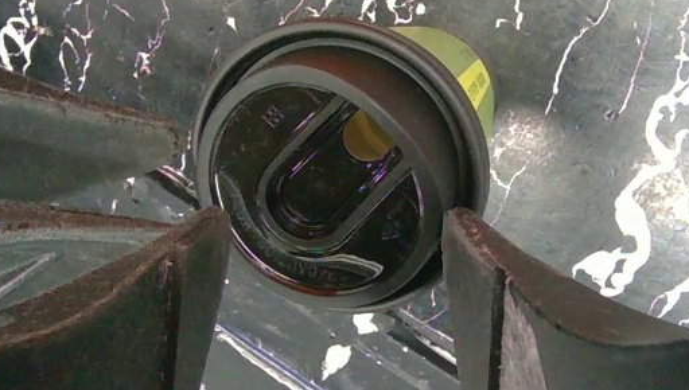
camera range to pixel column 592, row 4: 22.6 centimeters
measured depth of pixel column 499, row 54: 24.7 centimeters
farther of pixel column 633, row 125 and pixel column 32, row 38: pixel column 32, row 38
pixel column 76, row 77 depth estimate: 34.3 centimeters
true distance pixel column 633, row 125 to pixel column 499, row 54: 6.3 centimeters
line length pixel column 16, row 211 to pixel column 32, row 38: 24.4 centimeters
